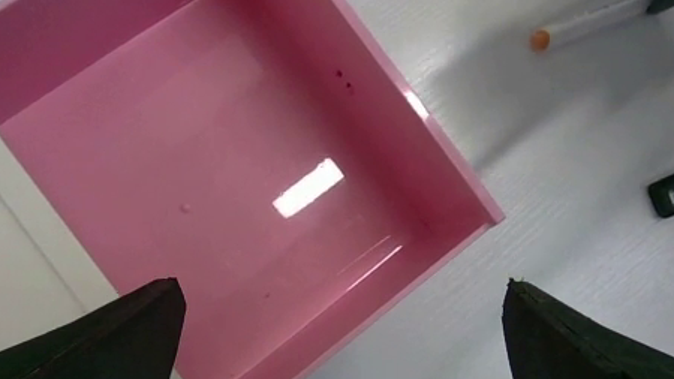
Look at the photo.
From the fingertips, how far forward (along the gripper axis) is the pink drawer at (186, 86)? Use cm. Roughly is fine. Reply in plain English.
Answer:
Moving straight along its axis, the tool tip reaches the level of the pink drawer at (186, 86) after 12 centimetres.
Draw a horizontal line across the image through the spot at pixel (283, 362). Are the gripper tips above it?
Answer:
Yes.
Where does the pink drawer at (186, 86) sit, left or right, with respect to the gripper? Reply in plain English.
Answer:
To center on the pink drawer at (186, 86), the arm must translate left.
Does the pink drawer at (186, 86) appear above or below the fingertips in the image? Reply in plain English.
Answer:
In the image, the pink drawer at (186, 86) is above the fingertips.
